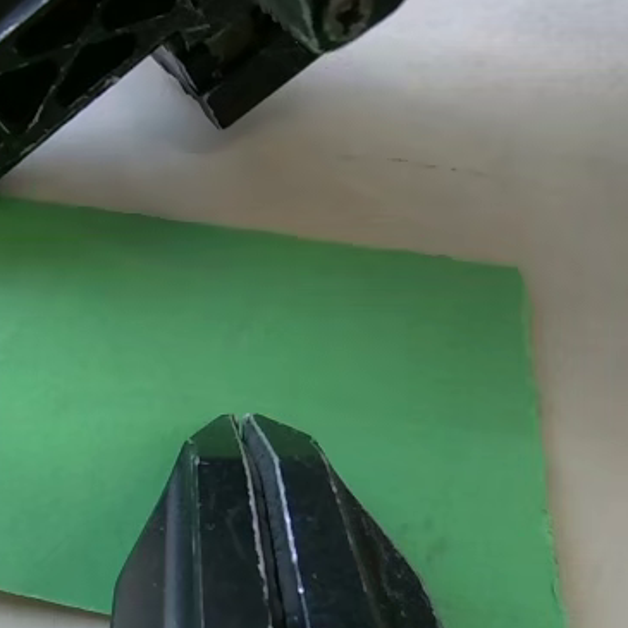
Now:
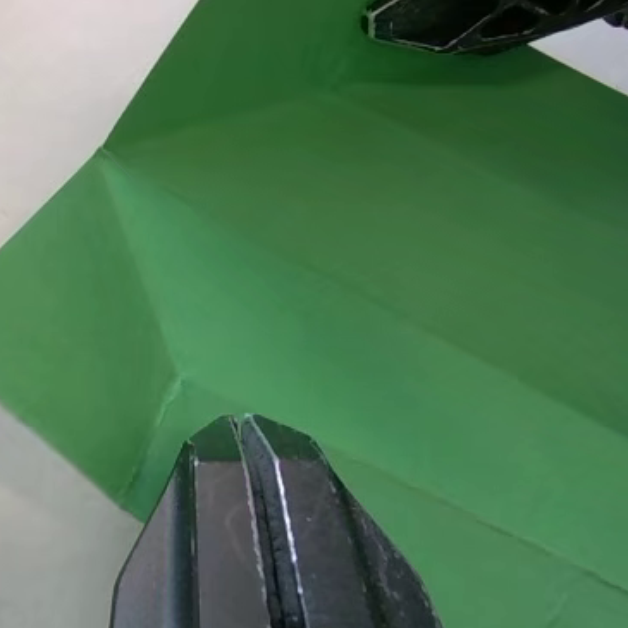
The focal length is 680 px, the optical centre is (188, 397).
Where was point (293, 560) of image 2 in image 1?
on the gripper
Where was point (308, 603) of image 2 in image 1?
on the gripper
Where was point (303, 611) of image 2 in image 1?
on the gripper
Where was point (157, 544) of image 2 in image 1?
on the gripper
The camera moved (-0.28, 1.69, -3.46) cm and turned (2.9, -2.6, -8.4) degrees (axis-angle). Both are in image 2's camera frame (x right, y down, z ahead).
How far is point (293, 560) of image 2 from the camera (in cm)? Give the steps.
Match in image 1: it moves with the camera, so can't triangulate
Depth by eye ≈ 6.4 cm
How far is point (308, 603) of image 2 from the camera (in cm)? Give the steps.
Match in image 1: it moves with the camera, so can't triangulate
Depth by eye ≈ 6.0 cm
